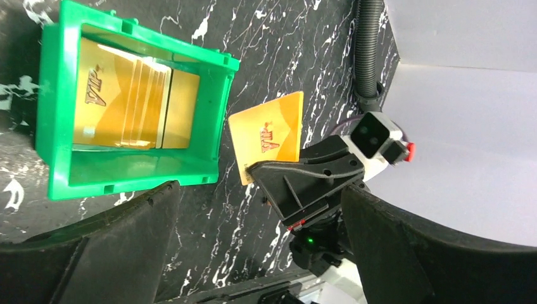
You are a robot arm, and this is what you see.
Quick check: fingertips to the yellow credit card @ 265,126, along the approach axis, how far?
6.4 centimetres from the fingertips.
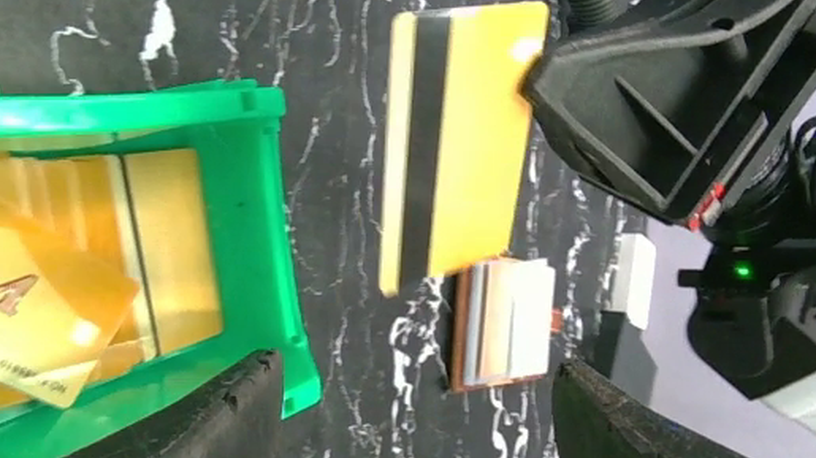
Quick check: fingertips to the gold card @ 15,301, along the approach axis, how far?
6.4 centimetres from the fingertips.
